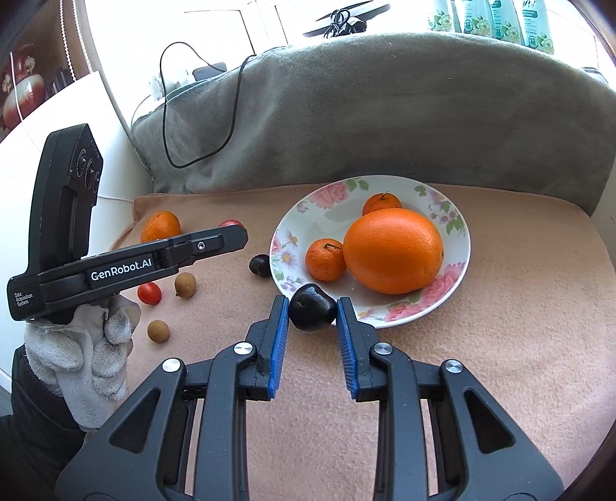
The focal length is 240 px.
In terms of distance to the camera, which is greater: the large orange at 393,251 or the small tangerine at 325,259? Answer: The small tangerine.
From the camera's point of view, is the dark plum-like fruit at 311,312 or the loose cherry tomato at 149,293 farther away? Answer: The loose cherry tomato.
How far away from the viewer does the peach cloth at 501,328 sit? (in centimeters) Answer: 13.0 cm.
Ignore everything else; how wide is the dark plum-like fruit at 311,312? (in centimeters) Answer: 2.4 cm.
